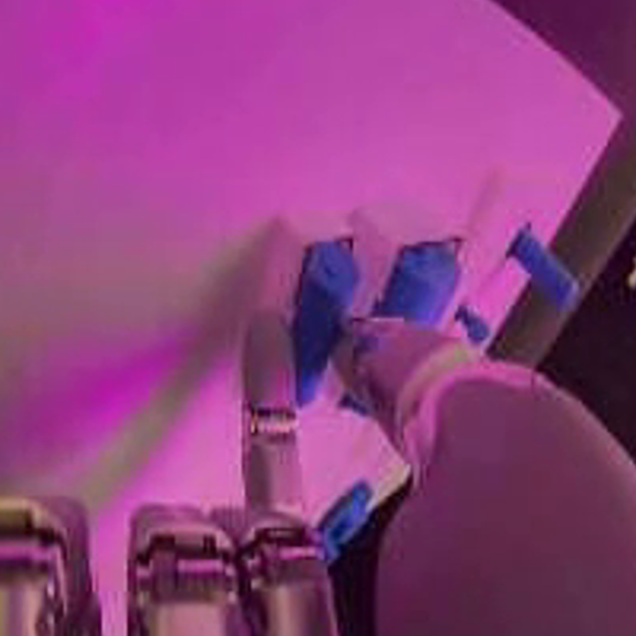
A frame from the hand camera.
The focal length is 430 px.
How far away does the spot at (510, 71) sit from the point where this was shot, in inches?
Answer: 6.2 in.
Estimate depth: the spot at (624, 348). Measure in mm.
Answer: 1612 mm.
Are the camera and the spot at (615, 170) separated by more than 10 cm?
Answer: Yes.
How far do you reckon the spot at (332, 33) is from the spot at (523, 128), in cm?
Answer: 12.6 cm.
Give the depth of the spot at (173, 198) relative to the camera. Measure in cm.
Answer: 9.9 cm.
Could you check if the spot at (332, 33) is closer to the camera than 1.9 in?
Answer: No.
